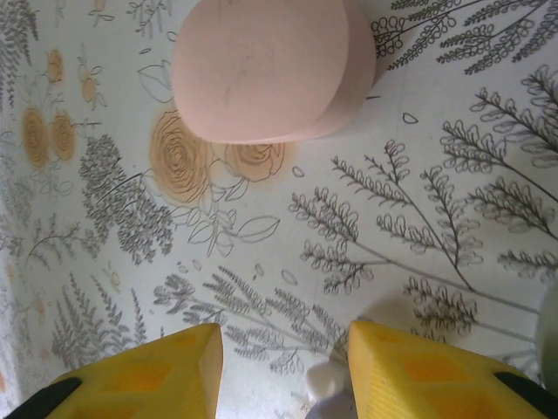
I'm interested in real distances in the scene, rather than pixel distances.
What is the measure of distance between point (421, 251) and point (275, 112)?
0.177ft

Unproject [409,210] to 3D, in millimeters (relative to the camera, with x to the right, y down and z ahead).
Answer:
(35, 0, 93)

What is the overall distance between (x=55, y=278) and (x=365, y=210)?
23.6 centimetres

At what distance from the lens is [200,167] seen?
137 mm

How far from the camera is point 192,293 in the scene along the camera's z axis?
152mm

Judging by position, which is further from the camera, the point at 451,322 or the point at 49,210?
the point at 49,210

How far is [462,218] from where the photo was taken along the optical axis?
0.281 ft

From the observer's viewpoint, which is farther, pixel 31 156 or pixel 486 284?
pixel 31 156

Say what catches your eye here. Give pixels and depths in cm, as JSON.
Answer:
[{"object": "loose bud", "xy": [327, 384], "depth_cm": 11.6}, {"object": "table", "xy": [105, 219], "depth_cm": 18.6}]

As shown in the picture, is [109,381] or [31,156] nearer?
[109,381]

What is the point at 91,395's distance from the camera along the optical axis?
5.9 centimetres

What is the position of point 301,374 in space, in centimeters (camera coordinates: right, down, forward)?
(0.7, 6.0, 12.3)

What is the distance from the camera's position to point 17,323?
0.990 ft

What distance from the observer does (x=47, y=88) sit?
20.4 cm

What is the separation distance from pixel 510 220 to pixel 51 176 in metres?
0.25

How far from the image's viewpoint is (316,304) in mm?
115

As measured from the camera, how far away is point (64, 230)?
21.9 centimetres

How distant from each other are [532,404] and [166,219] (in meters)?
0.14
